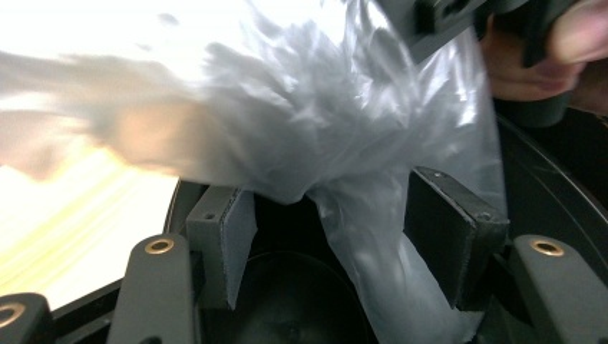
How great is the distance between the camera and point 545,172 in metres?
0.20

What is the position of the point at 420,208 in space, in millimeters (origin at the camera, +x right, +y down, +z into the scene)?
(34, 11, 90)

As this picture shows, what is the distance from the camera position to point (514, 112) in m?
0.16

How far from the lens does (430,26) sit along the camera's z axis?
78 millimetres

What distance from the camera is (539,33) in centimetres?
9.5

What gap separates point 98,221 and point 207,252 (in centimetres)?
34.1

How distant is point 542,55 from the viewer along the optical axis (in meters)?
0.10

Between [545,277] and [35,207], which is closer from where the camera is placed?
[545,277]

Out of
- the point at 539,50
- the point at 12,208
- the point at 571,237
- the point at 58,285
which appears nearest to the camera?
the point at 539,50

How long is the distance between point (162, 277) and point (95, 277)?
32.4cm

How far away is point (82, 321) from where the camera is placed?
0.06 m

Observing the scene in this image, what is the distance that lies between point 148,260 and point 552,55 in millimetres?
127

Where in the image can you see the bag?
[337, 129]

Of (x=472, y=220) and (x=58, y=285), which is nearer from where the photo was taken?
(x=472, y=220)

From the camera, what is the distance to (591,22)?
0.09 meters

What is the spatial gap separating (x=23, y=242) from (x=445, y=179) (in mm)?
395

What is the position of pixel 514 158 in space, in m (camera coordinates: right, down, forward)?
(0.146, -0.010, 0.215)

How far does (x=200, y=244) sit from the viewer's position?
7.2 centimetres
